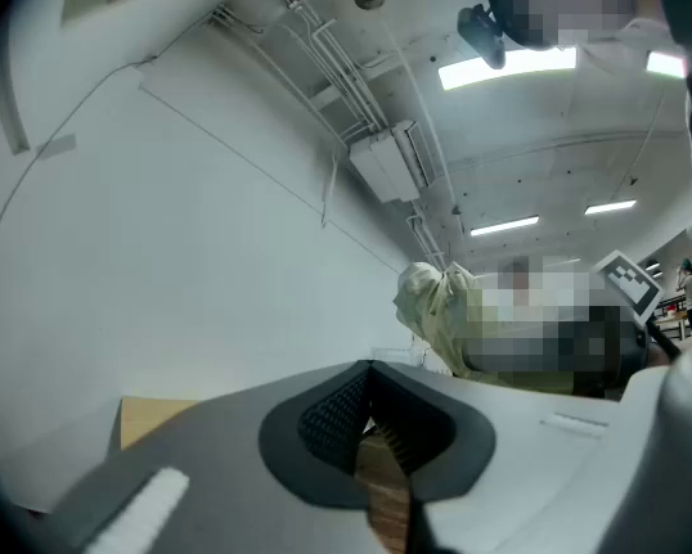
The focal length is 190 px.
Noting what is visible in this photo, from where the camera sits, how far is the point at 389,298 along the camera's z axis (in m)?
2.54

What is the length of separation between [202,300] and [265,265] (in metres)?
0.41

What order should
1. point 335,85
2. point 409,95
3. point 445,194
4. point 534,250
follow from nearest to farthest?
point 335,85 < point 409,95 < point 445,194 < point 534,250

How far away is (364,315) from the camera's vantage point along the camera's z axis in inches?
77.88

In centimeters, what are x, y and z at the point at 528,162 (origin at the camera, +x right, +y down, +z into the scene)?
(273.7, -172.9, 191.4)

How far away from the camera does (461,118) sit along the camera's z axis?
62.99 inches

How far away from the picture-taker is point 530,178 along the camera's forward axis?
7.072ft

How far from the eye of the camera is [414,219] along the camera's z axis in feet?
8.83

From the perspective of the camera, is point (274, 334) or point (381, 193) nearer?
point (274, 334)

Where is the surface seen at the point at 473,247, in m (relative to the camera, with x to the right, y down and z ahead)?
(3.672, -0.827, 4.839)

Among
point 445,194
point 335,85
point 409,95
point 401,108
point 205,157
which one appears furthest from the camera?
point 445,194

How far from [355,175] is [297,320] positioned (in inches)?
75.11

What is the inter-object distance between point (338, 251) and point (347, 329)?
28.11 inches

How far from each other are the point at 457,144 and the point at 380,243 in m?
1.71

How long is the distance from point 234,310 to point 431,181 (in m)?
2.34

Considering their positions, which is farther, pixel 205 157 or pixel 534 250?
pixel 534 250

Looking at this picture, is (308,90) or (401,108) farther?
(401,108)

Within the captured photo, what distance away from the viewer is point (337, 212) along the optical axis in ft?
5.99

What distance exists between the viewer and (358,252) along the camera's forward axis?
6.740 ft

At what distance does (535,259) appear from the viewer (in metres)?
4.08

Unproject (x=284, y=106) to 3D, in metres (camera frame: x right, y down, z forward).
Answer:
(-0.577, -1.487, 1.329)

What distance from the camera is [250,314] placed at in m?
1.02

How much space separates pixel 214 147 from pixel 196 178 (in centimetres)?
24.0
